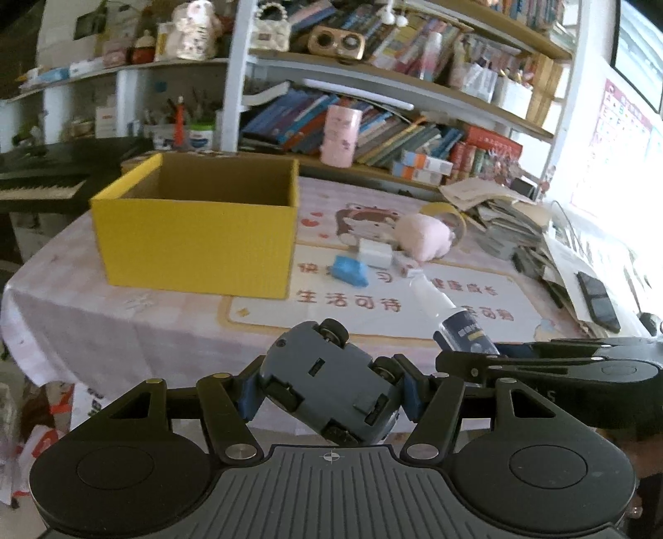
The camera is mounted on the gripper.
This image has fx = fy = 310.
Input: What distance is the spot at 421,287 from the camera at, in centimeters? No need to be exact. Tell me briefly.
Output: Measured from the camera, the spot at 421,287 is 23 cm away.
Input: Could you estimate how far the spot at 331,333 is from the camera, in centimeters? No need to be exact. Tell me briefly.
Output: Measured from the camera, the spot at 331,333 is 13 cm away.
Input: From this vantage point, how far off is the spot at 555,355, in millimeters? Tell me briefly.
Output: The camera is separated from the spot at 555,355 by 161 mm.
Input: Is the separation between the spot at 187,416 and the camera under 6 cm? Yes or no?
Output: No
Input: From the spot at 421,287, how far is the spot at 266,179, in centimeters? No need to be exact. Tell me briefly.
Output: From the spot at 421,287 to the spot at 266,179 it is 34 cm.
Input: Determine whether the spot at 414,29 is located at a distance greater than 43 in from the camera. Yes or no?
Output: No
